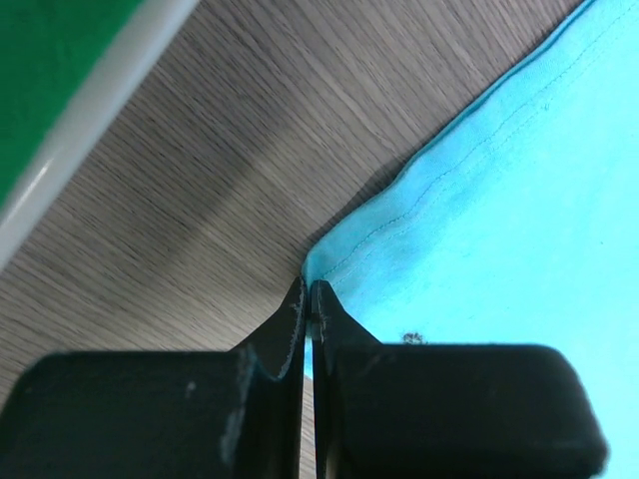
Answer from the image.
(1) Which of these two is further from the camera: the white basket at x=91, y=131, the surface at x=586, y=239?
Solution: the surface at x=586, y=239
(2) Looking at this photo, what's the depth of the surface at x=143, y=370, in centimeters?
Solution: 3.3 centimeters or so.
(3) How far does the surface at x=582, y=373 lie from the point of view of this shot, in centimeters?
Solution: 20.5 centimeters from the camera.
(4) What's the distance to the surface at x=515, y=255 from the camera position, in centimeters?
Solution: Looks like 16.6 centimeters.
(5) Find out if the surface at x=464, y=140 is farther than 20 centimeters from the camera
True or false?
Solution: False.
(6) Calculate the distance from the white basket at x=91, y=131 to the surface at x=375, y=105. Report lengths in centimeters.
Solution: I get 9.1 centimeters.
